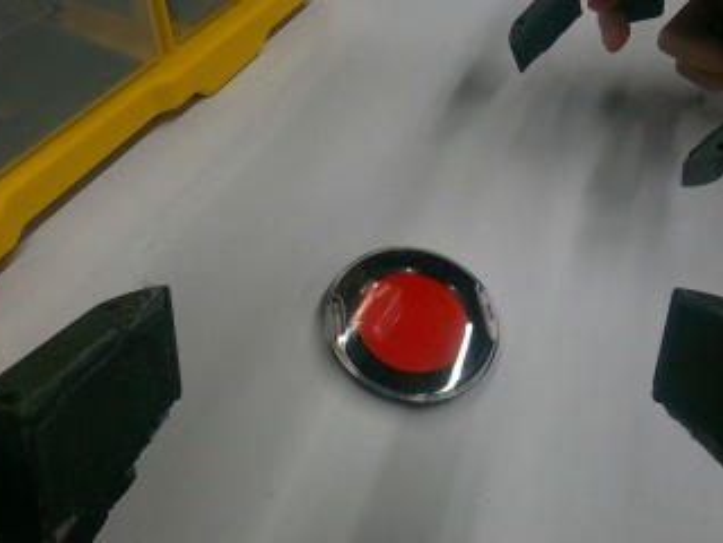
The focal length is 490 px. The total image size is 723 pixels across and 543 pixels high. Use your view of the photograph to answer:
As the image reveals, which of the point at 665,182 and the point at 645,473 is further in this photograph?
the point at 665,182

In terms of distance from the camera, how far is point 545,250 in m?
0.216

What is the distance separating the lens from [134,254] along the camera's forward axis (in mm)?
192

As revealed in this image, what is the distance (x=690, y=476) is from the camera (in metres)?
0.163

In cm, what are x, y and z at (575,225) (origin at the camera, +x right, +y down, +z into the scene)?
(10.0, -2.2, 22.7)

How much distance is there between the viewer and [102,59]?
0.635 feet

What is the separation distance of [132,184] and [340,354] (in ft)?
0.401

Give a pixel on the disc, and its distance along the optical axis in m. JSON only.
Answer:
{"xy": [412, 324], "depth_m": 0.176}

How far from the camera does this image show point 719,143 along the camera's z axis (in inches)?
6.83

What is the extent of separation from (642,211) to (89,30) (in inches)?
9.92

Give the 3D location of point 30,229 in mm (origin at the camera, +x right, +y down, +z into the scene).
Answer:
(-129, -16, 193)

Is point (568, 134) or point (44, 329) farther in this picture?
point (568, 134)

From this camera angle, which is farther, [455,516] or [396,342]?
[396,342]

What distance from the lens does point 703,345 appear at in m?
0.077

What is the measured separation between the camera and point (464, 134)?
10.11 inches

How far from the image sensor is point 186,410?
6.26 inches

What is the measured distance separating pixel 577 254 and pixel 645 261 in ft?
0.105

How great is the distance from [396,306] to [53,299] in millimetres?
123
